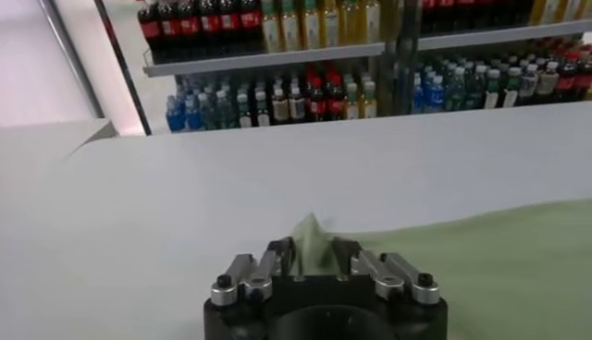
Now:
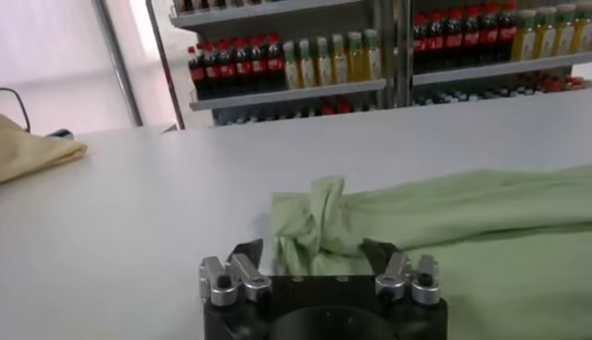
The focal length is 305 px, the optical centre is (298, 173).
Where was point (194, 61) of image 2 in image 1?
[145, 11]
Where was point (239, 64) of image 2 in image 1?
[204, 18]
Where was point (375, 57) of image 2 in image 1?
[373, 14]
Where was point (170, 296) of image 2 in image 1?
out of view
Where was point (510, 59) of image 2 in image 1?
[528, 21]
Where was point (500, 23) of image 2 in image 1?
out of view
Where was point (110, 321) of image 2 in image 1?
out of view
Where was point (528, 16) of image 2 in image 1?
out of view
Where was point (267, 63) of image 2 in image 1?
[240, 17]
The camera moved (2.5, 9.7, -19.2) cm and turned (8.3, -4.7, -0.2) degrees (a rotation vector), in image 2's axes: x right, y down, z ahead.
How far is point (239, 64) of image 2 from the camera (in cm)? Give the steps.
In image 1: (204, 18)
Lens distortion: small
Without the rotation = (204, 18) rotated by (-8.3, 4.7, 0.2) degrees = (236, 72)
Parallax in y = 72 - 64 = 8 px, too small to triangulate
Depth by eye ≈ 129.7 cm
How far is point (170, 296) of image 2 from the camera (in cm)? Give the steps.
In image 1: out of view, so can't triangulate
Depth by eye ≈ 22.5 cm
